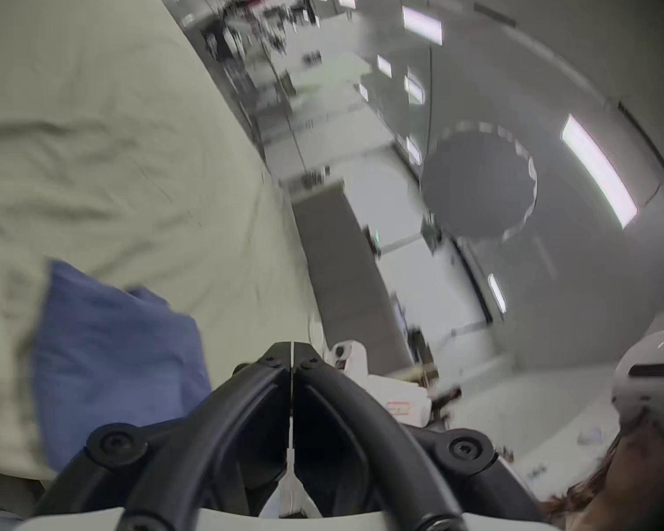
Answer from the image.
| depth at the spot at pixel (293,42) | 4082 millimetres |
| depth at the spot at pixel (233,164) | 696 millimetres |
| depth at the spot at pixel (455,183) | 1542 millimetres |
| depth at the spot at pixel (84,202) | 162 millimetres |
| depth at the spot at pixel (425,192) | 1671 millimetres |
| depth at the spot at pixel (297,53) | 4289 millimetres |
